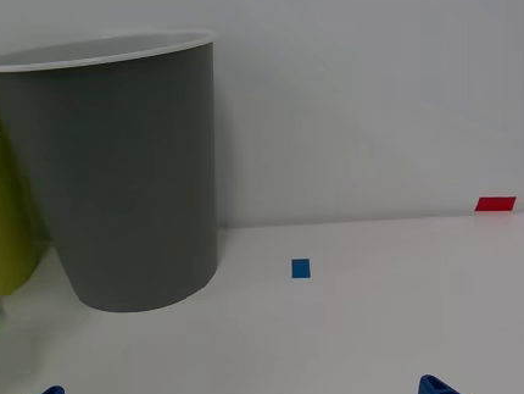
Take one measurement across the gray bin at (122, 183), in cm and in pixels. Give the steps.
Physical size ≈ 29.0 cm
Edge pixels: (89, 37), (106, 311)
Size in the image = √((106 - 89)² + (311 - 37)²) = 275 px
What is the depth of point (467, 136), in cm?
52.1
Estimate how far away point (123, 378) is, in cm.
40.4
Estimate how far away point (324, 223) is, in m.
0.60
